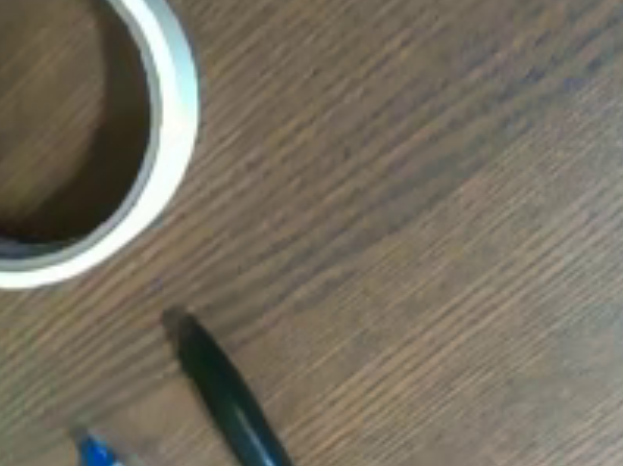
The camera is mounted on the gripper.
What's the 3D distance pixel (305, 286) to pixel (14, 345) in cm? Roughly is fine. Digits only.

8

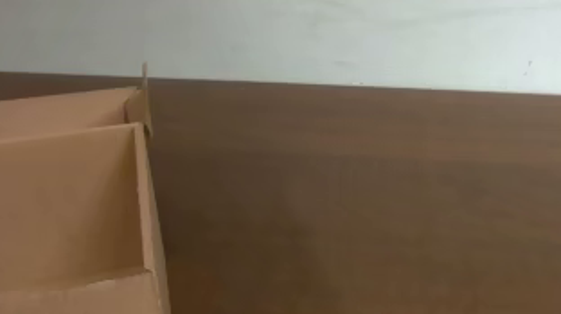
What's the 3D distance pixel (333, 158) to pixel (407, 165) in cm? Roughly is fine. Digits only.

6

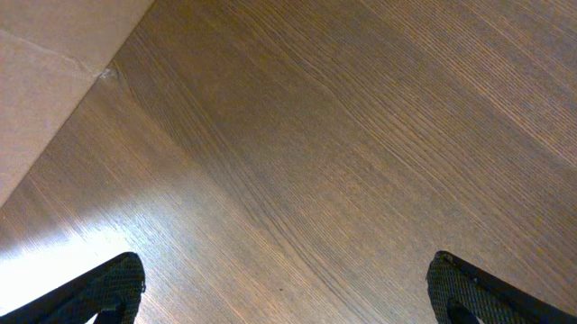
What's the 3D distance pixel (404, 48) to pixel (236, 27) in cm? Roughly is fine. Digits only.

20

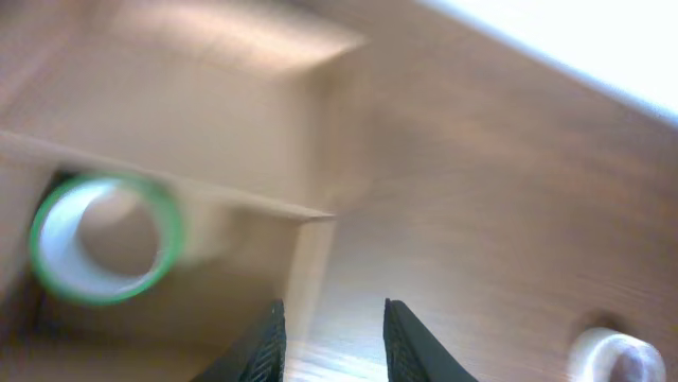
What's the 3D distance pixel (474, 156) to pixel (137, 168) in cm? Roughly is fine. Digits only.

33

